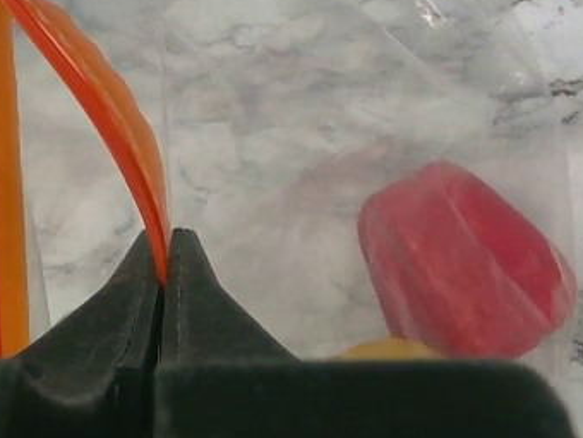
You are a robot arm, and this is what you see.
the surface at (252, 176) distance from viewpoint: 0.384 meters
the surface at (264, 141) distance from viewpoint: 0.383 meters
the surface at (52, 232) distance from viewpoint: 0.424 meters
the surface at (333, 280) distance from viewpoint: 0.370 meters
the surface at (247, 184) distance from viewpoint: 0.385 meters
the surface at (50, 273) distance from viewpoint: 0.422 meters
